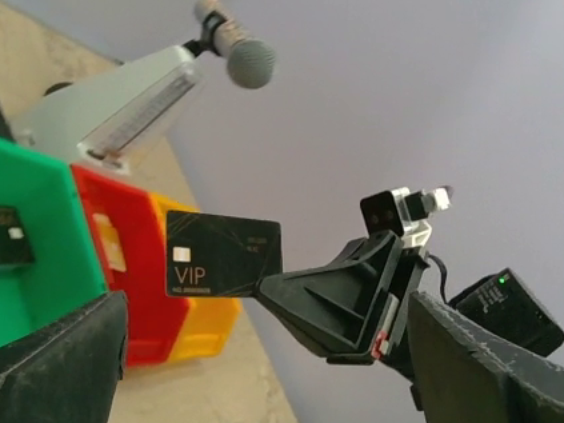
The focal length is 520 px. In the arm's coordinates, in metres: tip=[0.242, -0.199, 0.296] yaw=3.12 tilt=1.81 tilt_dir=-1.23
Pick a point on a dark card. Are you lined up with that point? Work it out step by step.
Dark card: pixel (219, 254)
Where the gripper would land if lowered straight down: left of the picture
Offset right in the picture ≈ 0.040 m
Offset up in the picture ≈ 0.171 m
Picture right, in the arm's axes = (cos(yaw), sin(yaw)) = (cos(3.12), sin(3.12)) = (-1.000, 0.022)
Picture up, in the arm's axes = (-sin(yaw), cos(yaw)) = (-0.022, -1.000)
Move = offset right × picture right + offset up × picture up = 0.040 × (-1.000, 0.022) + 0.171 × (-0.022, -1.000) = (-0.044, -0.170) m
Goal = tip + move = (0.242, -0.199) + (-0.044, -0.170) = (0.198, -0.369) m
Distance to move = √((-0.044)² + (-0.170)²) = 0.176 m
Lined up (within 0.02 m)? 0.176 ≥ 0.02, so no
